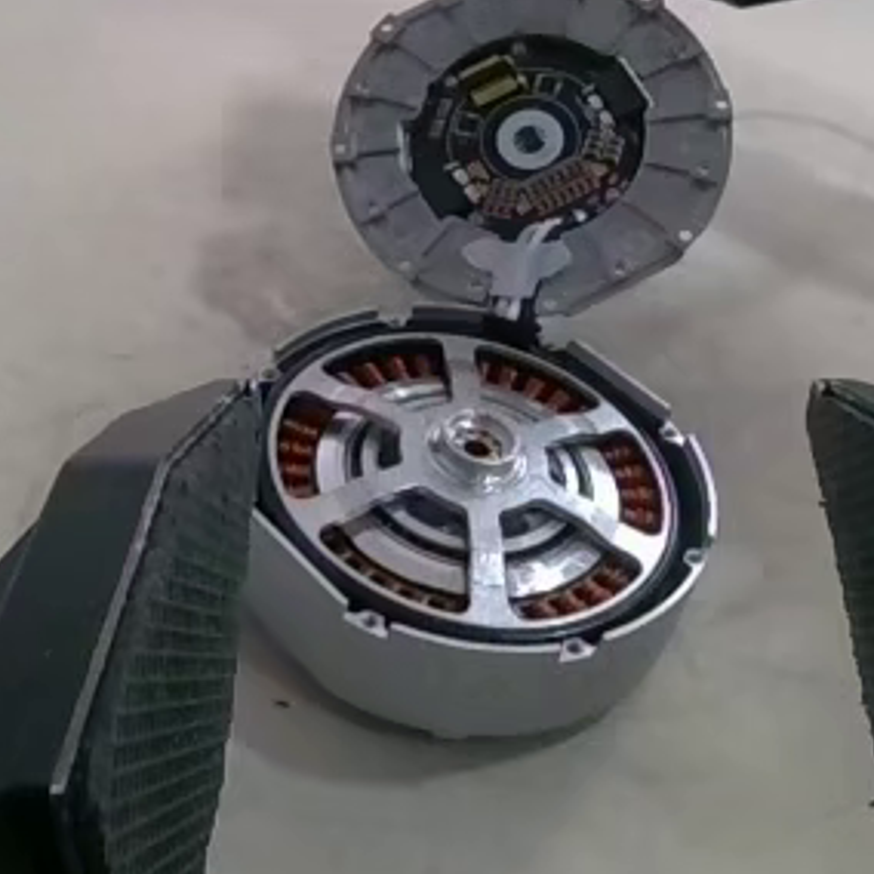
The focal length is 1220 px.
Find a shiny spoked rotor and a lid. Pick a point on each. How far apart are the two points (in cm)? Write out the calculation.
Shiny spoked rotor: pixel (469, 487), depth: about 21.1 cm
Lid: pixel (530, 143), depth: about 26.2 cm
Difference in the image plane: about 6.9 cm
Depth difference = 26.2 - 21.1 = 5.1 cm
Total distance = sqrt(difference in the image plane^2 + depth difference^2) = sqrt(6.9^2 + 5.1^2) = 8.6 cm
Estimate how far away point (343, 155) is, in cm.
26.6
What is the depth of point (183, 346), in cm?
26.2
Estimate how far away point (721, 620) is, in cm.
22.2
